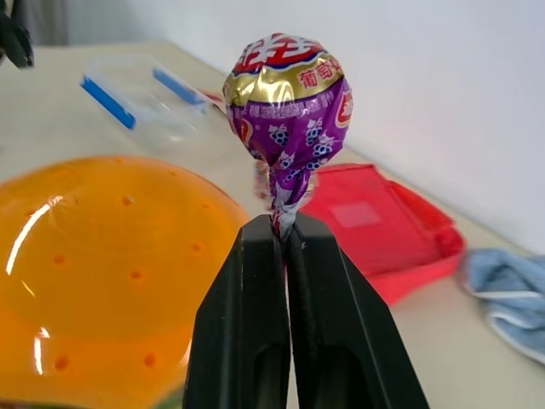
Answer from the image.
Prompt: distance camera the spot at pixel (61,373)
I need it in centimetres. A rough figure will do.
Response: roughly 15cm

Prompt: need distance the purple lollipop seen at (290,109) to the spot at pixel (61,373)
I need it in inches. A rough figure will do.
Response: roughly 6in

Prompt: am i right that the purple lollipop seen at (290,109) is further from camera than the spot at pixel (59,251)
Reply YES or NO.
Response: NO

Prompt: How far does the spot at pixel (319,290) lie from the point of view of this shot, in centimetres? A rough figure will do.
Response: roughly 7cm

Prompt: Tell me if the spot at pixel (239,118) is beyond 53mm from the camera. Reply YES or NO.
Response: YES

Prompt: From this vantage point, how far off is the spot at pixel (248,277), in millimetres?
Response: roughly 68mm

